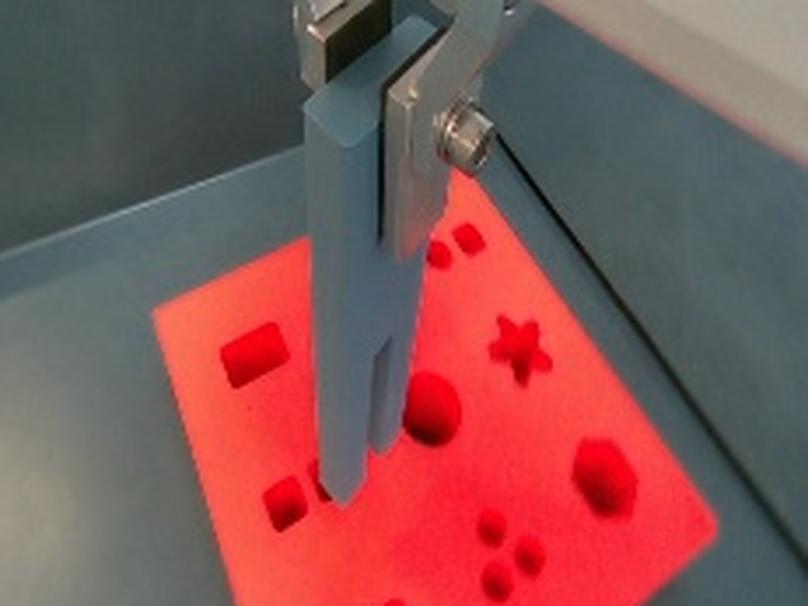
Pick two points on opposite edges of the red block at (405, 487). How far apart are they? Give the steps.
True size ≈ 23.1 cm
Edges: (224, 559), (631, 399)
Apparent size = sqrt((631 - 224)^2 + (559 - 399)^2) = 437 px
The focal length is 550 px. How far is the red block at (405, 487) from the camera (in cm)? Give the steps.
Distance = focal length * true size / apparent size = 550 * 23.1 / 437 = 29.1 cm
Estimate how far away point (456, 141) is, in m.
0.112
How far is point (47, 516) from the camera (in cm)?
31.0
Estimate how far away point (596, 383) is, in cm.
31.4
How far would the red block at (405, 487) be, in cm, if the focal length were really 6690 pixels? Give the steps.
Distance = focal length * true size / apparent size = 6690 * 23.1 / 437 = 353.6 cm
